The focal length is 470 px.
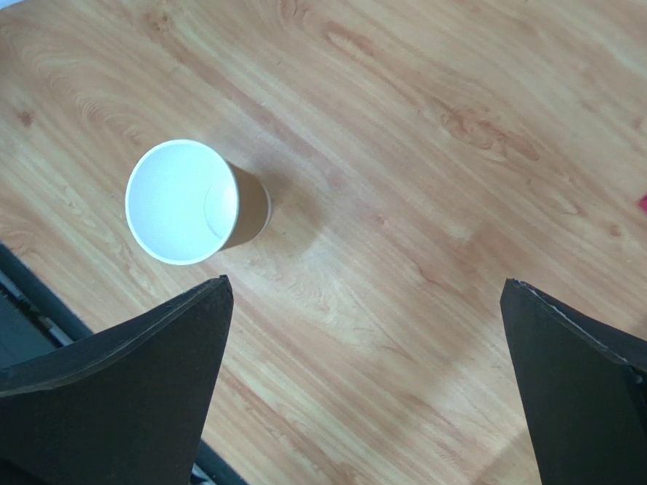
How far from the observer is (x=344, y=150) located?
39.9 centimetres

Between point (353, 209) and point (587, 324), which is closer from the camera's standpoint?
point (587, 324)

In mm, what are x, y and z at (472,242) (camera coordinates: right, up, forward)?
(121, 0, 370)

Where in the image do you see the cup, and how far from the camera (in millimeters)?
[194, 200], 407 millimeters

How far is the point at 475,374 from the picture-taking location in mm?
372

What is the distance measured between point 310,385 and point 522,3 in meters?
0.361

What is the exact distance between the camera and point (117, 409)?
8.9 cm

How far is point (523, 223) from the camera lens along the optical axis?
35.9 centimetres

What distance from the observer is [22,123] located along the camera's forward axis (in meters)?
0.496

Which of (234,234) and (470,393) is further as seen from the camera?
(470,393)

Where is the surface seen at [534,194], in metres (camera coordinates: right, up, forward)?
(0.167, 0.038, 0.356)

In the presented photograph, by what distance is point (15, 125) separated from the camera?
49.8 centimetres

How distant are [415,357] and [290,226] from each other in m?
0.155

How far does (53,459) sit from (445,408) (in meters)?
0.354

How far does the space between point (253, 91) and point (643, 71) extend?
317 mm

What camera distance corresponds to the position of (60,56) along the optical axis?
1.577ft

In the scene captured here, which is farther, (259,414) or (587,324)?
(259,414)

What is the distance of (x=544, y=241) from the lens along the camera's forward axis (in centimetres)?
35.4
